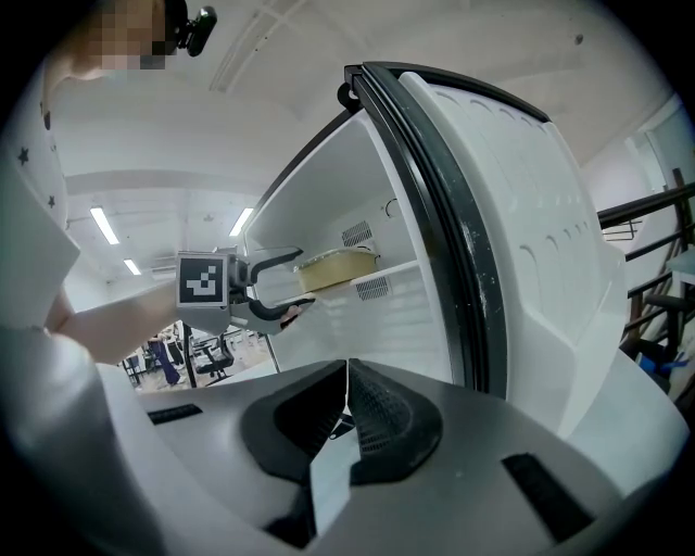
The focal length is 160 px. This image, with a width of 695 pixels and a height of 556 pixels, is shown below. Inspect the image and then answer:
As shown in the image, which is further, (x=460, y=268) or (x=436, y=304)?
(x=436, y=304)

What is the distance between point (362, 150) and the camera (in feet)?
0.692

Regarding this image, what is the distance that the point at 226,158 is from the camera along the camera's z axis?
3.402 feet

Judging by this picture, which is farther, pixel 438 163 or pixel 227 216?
pixel 227 216

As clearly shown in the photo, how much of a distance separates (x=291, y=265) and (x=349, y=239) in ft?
0.581

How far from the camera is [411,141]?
9.1 centimetres

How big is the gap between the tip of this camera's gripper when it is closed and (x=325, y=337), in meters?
0.398

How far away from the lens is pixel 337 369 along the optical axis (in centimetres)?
9.0

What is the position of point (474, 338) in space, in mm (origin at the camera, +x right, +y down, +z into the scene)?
(78, 38, 85)

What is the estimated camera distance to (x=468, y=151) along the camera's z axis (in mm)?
86

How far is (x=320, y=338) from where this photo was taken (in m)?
0.465

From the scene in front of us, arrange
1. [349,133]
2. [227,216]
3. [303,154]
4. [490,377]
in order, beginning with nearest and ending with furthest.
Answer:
[490,377] → [349,133] → [303,154] → [227,216]

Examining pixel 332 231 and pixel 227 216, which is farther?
pixel 227 216

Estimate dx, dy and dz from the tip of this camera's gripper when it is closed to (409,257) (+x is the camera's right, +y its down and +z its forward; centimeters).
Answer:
(13.9, -9.7, 23.7)

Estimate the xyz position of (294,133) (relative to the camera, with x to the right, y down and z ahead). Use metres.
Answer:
(-0.706, -1.888, 1.664)

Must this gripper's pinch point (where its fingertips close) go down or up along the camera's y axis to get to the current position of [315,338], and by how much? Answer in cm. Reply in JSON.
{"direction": "down", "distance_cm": 12.0}

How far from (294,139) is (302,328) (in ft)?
7.778

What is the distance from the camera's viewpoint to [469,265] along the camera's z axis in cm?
8.4

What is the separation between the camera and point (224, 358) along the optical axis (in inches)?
70.85

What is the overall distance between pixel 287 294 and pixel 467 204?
420 mm

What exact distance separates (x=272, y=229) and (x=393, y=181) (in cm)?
32.8

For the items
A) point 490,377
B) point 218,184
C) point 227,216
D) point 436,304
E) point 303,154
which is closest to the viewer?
point 490,377

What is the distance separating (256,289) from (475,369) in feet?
1.353

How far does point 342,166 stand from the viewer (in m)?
0.242

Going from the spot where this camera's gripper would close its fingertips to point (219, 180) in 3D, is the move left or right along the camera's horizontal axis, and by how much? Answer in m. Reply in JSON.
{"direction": "left", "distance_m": 1.089}

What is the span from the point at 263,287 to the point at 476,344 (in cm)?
41.1

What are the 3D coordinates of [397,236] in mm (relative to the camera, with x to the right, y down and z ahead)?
(109, -94, 354)
